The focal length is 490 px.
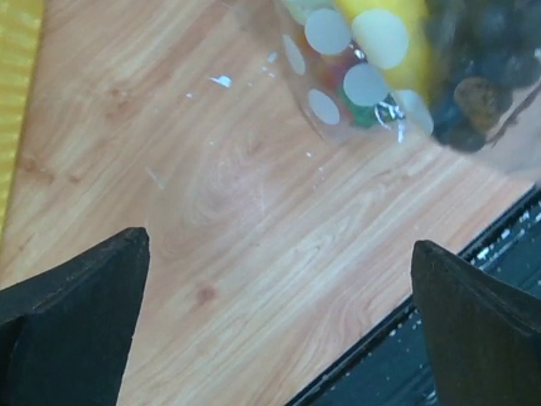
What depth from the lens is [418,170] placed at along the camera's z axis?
0.378 meters

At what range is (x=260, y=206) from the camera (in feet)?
1.287

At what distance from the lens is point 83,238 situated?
408mm

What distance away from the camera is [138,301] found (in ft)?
0.459

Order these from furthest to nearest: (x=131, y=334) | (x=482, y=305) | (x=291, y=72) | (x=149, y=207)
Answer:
(x=149, y=207)
(x=291, y=72)
(x=131, y=334)
(x=482, y=305)

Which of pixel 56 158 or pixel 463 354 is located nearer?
pixel 463 354

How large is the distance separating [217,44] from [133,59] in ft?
0.218

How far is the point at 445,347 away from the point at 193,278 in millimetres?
313

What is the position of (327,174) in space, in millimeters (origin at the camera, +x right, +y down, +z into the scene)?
(44, -22, 383)

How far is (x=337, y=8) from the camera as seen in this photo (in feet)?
0.789

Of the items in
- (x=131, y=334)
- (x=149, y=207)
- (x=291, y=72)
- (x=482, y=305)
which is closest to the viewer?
(x=482, y=305)

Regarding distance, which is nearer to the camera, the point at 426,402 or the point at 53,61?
the point at 53,61

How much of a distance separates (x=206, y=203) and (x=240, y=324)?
0.346ft

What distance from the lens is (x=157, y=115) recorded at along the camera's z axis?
0.383 meters

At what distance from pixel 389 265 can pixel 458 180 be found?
0.086 meters

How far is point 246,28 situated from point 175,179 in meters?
0.129

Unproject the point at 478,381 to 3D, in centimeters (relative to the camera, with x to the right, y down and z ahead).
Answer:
(4.1, 3.5, 9.6)

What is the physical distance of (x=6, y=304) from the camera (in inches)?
3.48

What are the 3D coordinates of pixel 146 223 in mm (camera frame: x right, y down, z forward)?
(-100, 17, 402)

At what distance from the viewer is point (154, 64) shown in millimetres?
375

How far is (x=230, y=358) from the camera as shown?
42.1 cm

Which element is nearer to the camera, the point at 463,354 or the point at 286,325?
the point at 463,354

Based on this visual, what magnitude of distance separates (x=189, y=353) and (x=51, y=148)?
0.204 metres
